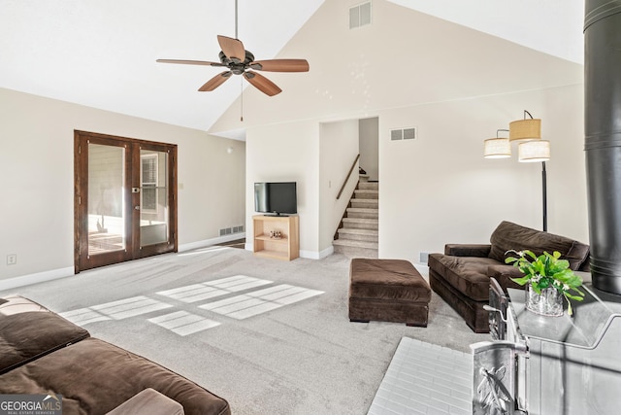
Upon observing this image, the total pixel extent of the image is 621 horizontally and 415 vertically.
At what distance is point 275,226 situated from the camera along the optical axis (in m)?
5.77

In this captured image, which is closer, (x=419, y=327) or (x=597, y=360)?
(x=597, y=360)

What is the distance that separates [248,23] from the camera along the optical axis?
452cm

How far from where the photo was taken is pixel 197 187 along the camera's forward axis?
20.8ft

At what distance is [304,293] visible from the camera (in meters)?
3.63

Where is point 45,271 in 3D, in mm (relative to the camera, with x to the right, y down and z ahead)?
(-3951, 953, 4121)

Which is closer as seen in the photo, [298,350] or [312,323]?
[298,350]

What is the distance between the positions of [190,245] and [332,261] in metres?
3.29

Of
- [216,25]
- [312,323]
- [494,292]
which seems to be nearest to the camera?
[494,292]

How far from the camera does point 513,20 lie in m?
3.36

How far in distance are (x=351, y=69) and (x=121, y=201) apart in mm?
4746

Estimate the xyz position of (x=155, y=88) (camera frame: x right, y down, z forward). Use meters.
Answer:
(-2.66, -2.04, 4.76)

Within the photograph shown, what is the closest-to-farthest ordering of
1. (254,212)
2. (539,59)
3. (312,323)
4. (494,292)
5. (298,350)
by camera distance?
(494,292)
(298,350)
(312,323)
(539,59)
(254,212)

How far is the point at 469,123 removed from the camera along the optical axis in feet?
13.1

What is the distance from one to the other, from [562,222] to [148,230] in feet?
22.2

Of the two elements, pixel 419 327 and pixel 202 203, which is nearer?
pixel 419 327

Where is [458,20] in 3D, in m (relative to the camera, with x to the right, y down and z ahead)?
(2.08, -2.62, 3.90)

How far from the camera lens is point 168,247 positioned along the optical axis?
587 centimetres

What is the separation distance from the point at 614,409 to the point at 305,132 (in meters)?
4.93

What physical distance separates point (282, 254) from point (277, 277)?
1313mm

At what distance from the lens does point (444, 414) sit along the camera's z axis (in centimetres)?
164

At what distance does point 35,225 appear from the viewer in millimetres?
4031

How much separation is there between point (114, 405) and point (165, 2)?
4.36 metres
